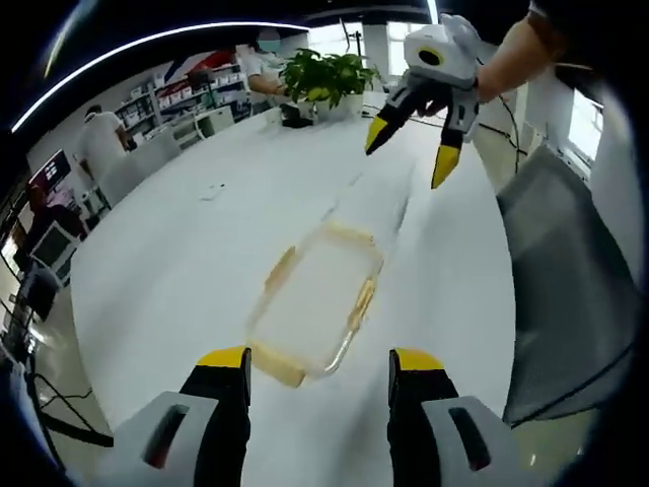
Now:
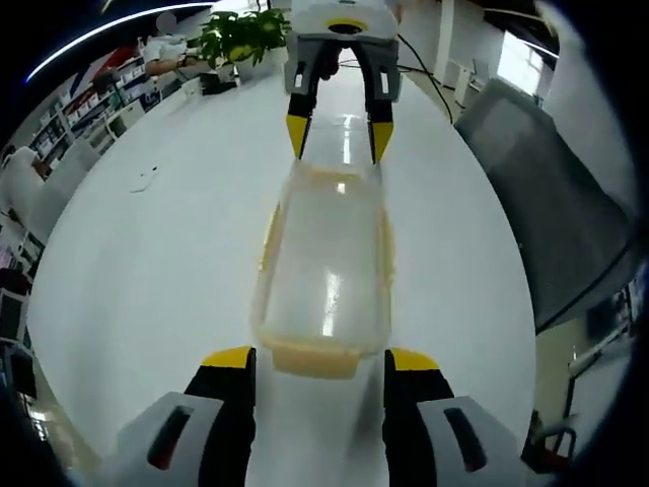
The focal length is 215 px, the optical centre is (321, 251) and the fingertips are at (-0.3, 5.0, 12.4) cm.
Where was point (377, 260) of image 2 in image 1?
[353, 309]
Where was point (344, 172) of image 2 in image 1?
[361, 232]
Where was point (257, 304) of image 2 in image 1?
[252, 316]
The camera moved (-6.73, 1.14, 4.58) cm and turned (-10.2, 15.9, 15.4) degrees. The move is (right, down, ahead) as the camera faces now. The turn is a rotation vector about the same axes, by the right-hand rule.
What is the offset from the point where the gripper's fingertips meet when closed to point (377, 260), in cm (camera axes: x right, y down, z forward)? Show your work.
Match in image 1: (353, 309)
Lens distortion: small
Corrected for the turn = (353, 309) rotated by (10.2, -15.9, -15.4) degrees = (302, 267)
Disparity in x = 302 - 377 = -75 px
Pixels from centre = 302 - 321 = -19 px
Depth = (focal length * move right - pixels from centre * move ahead) / disparity = (215 * (-6.73) - (-19) * 4.58) / (-75) = (-1446.95 - (-87.02)) / (-75) = -1359.93 / (-75) = 18.1 cm
Right of the camera ≈ 4.9 cm
Down from the camera ≈ 0.8 cm
Offset = (right, down, depth) - fingertips = (4.9, 0.8, 18.1) - (-0.3, 5.0, 12.4) = (5.2, -4.2, 5.7) cm
Between the fingers? no
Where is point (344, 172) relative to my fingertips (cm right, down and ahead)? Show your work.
Match in image 1: (361, 232)
Lens distortion: small
Corrected for the turn = (361, 232) rotated by (10.2, -15.9, -15.4) degrees = (290, 191)
Disparity in x = 290 - 344 = -54 px
Pixels from centre = 290 - 321 = -31 px
Depth = (focal length * move right - pixels from centre * move ahead) / disparity = (215 * (-6.73) - (-31) * 4.58) / (-54) = (-1446.95 - (-141.98)) / (-54) = -1304.97 / (-54) = 24.2 cm
Right of the camera ≈ 2.8 cm
Down from the camera ≈ -9.3 cm
Offset = (right, down, depth) - fingertips = (2.8, -9.3, 24.2) - (-0.3, 5.0, 12.4) = (3.1, -14.3, 11.8) cm
Between the fingers? no
